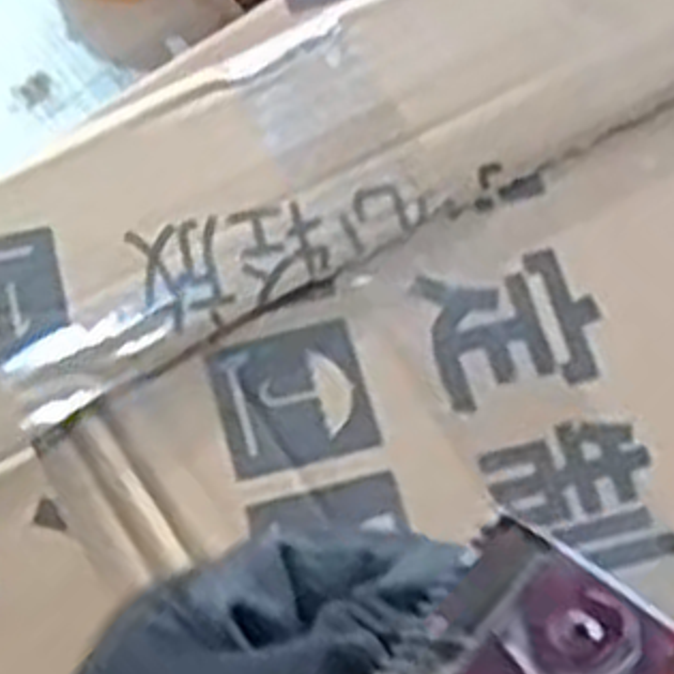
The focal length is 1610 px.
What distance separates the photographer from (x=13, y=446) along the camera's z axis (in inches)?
17.73

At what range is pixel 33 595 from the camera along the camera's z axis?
0.437 meters

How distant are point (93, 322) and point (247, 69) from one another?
100 millimetres

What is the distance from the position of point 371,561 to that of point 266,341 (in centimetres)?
15.7

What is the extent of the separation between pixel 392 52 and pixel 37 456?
0.572ft

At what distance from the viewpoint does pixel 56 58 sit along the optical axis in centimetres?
63.9

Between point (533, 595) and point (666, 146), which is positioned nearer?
point (533, 595)

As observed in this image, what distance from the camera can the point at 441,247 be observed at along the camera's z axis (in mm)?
491

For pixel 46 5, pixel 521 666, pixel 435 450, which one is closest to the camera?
pixel 521 666

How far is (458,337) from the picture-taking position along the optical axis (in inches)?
18.96

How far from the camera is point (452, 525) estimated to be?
45.8 centimetres

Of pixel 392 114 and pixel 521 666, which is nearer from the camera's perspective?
pixel 521 666

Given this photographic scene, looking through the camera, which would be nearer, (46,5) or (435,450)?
(435,450)

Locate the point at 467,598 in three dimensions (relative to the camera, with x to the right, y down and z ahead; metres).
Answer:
(0.023, 0.045, 0.284)

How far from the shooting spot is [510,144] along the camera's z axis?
503mm

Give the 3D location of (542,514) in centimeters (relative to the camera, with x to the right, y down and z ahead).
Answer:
(5.7, 5.0, 46.1)

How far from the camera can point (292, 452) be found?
1.518 feet

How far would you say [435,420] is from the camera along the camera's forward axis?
1.543ft

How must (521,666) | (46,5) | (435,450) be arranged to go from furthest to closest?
(46,5) > (435,450) > (521,666)

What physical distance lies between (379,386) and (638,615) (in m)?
0.193

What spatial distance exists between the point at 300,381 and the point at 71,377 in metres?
0.067

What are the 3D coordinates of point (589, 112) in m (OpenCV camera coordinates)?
(0.079, -0.071, 0.512)
